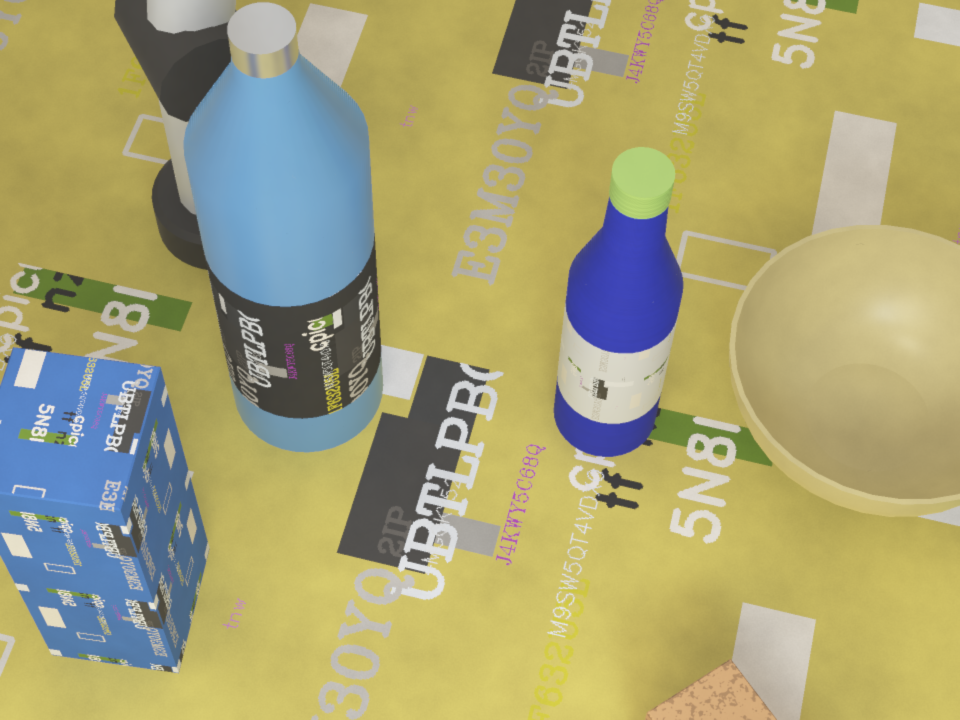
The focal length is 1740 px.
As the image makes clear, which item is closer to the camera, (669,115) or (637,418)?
(637,418)

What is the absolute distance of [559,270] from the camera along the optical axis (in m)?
1.071

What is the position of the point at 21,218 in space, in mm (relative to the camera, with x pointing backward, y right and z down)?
(-1084, -286, -88)

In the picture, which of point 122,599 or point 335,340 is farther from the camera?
point 335,340

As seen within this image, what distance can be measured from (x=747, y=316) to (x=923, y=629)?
19.9 centimetres

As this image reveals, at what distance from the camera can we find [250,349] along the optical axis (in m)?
0.916

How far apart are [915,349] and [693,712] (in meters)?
0.297

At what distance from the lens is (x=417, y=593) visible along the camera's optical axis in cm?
95.8

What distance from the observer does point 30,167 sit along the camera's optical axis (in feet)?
3.623

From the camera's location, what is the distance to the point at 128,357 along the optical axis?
1.033 meters

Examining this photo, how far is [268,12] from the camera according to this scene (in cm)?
76.4

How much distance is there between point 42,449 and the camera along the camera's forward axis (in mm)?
776

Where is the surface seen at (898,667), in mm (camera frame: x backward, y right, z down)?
(-941, 227, 167)

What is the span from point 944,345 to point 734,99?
0.227m

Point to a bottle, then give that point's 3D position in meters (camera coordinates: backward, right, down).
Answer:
(288, 237), at (-0.820, -0.090, -0.058)

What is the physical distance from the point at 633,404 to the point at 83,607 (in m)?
0.312

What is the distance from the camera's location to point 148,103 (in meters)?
1.133

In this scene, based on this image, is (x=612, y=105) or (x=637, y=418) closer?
(x=637, y=418)
